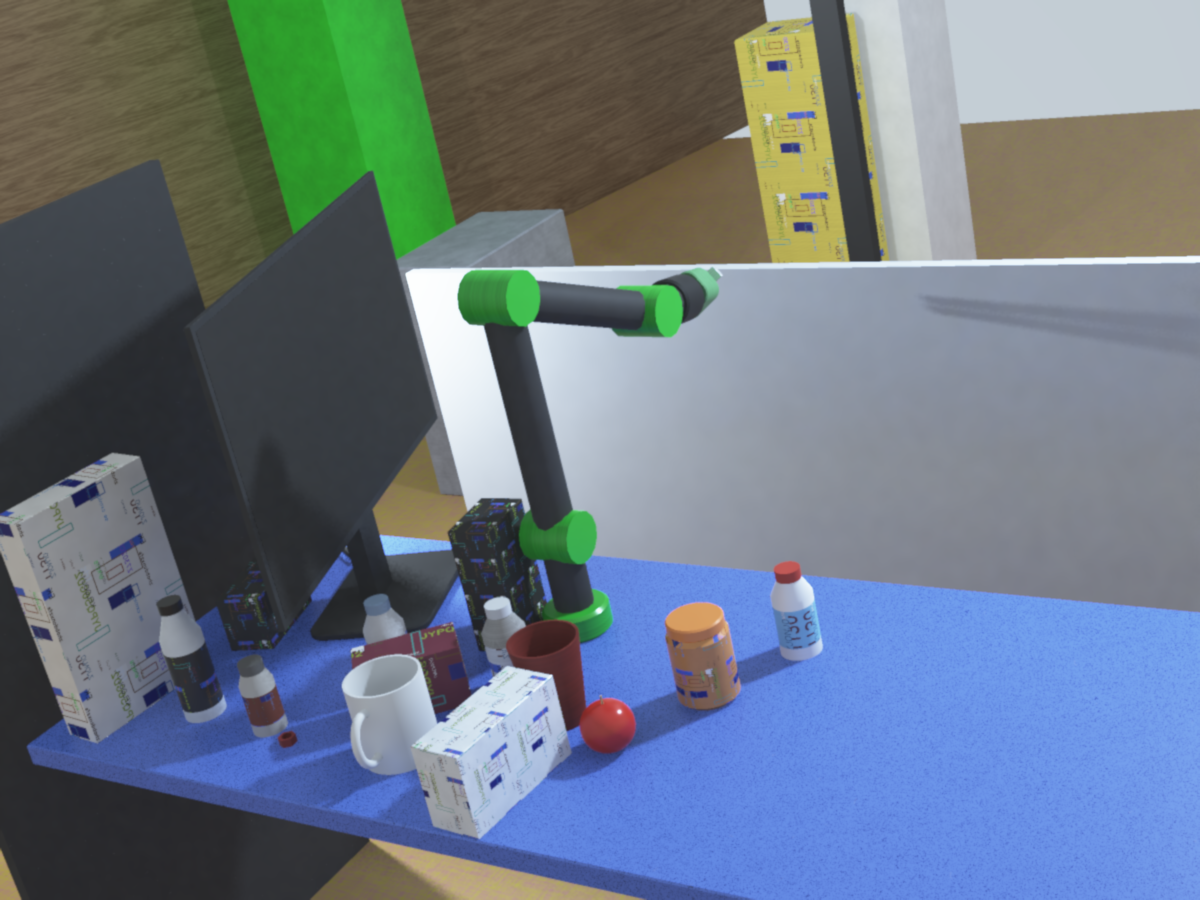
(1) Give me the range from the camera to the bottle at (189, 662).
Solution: 7 feet
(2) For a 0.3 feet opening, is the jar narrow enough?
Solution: Yes
